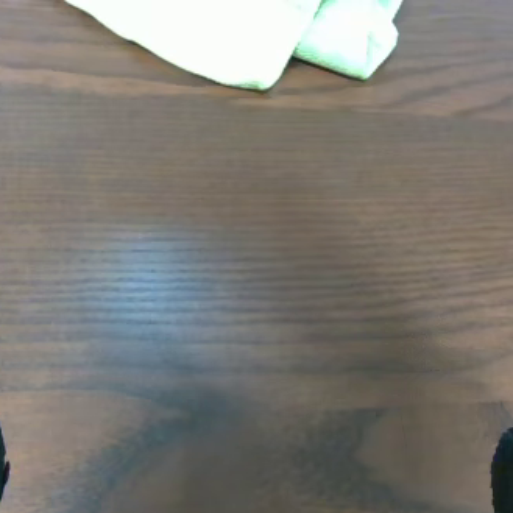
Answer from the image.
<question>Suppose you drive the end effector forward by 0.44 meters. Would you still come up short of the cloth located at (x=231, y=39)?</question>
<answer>no</answer>
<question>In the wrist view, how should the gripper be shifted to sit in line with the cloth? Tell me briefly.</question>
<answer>Move 0.011 meters left and 0.076 meters up.</answer>
